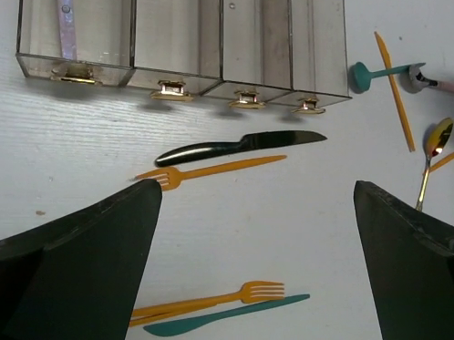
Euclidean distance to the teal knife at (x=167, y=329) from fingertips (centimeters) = 27.1
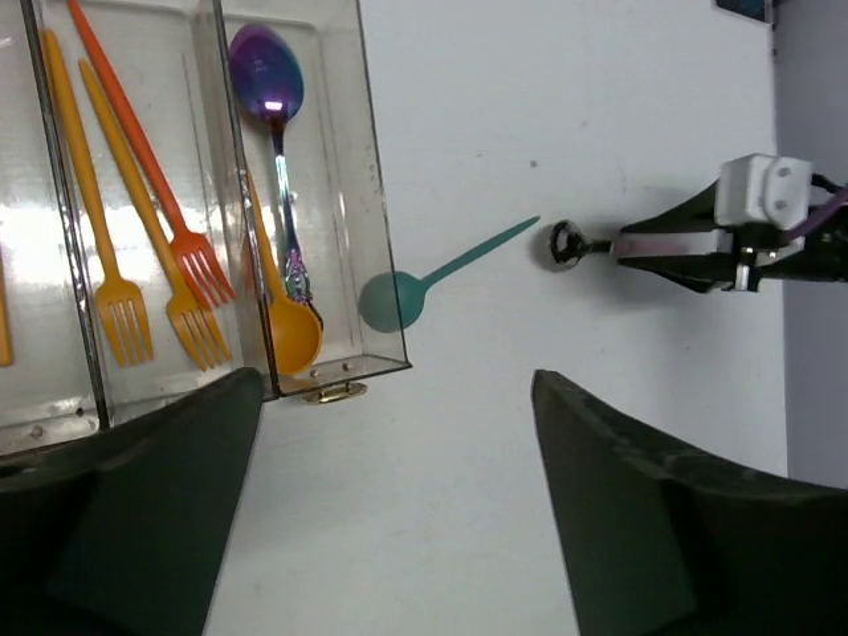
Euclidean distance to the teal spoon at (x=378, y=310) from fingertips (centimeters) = 18.6
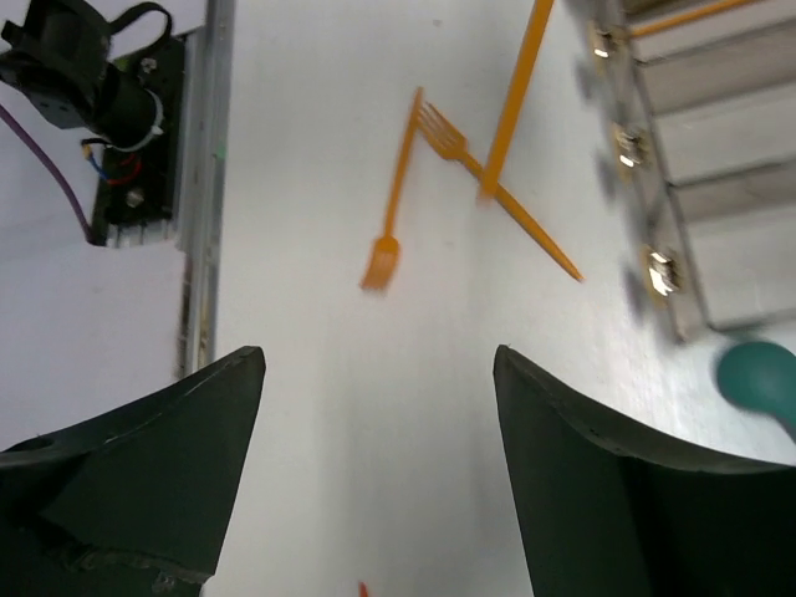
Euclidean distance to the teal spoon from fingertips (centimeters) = 24.0
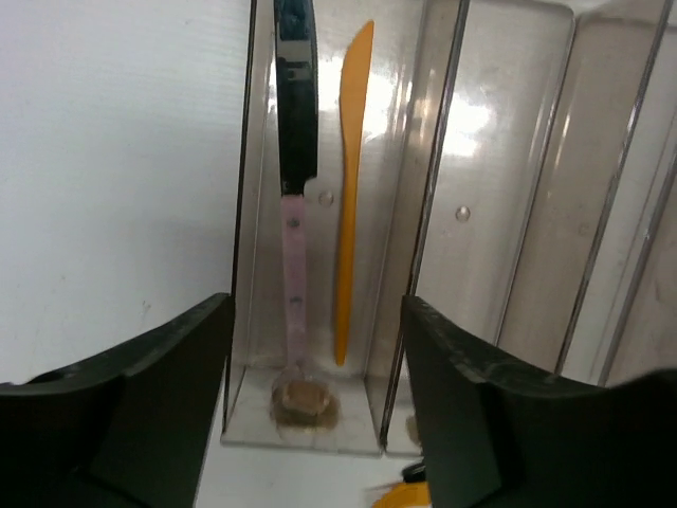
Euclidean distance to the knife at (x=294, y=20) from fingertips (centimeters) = 11.0
